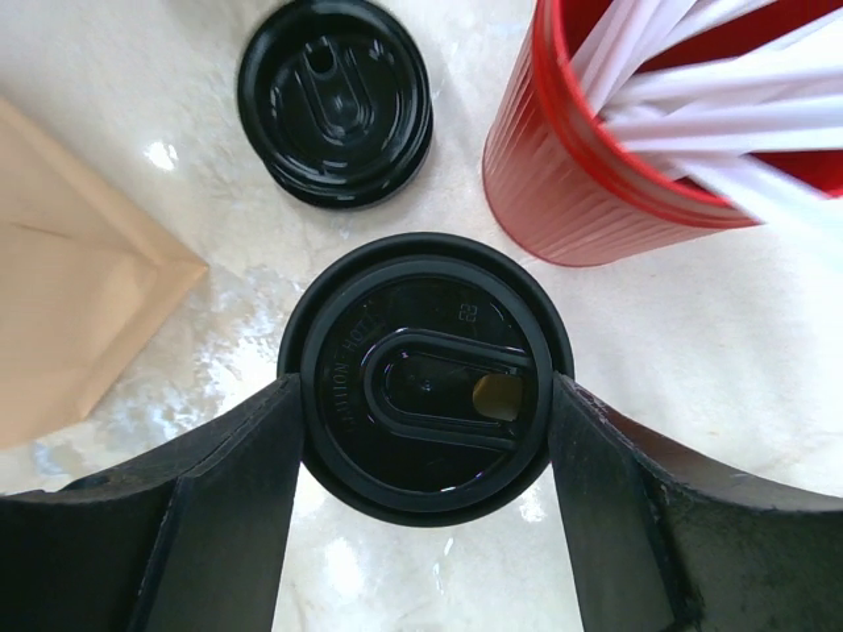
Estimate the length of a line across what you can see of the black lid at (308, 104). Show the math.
True span ≈ 8.9 cm
Endpoints: (239, 104), (431, 104)
Span in the image = 431 - 239 = 192 px
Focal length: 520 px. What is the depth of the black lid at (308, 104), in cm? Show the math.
Depth = focal length · true span / span in the image = 520 · 8.9 / 192 = 24.1 cm
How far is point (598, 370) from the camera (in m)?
0.29
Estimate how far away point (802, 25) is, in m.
0.16
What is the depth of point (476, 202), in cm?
28.2
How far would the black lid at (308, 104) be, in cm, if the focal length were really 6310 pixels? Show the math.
Depth = focal length · true span / span in the image = 6310 · 8.9 / 192 = 292.5 cm
